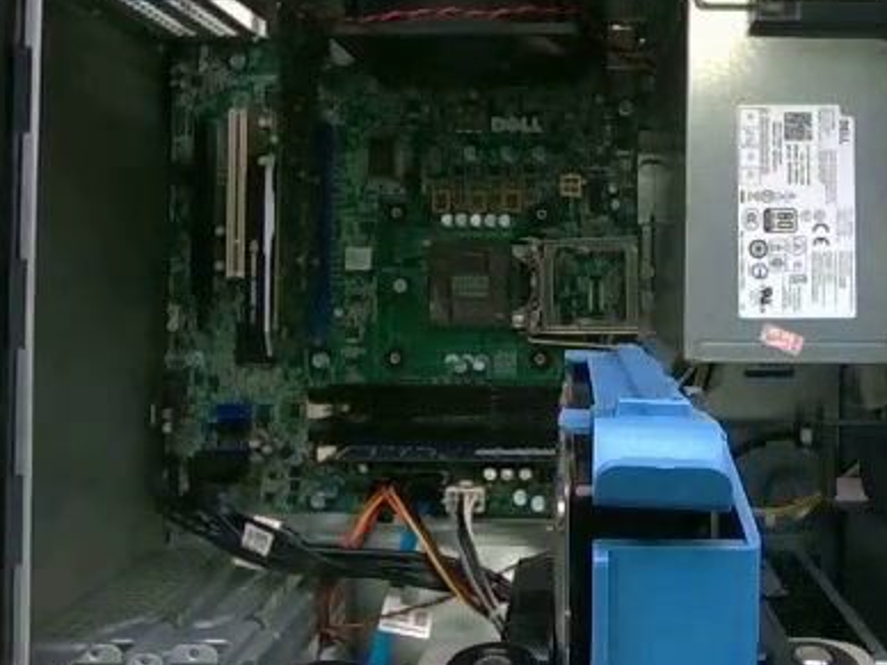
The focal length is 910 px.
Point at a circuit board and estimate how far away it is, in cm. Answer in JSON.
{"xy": [412, 241], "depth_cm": 47.1}
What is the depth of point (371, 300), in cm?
47.0
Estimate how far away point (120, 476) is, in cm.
42.0
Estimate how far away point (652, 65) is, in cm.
44.3
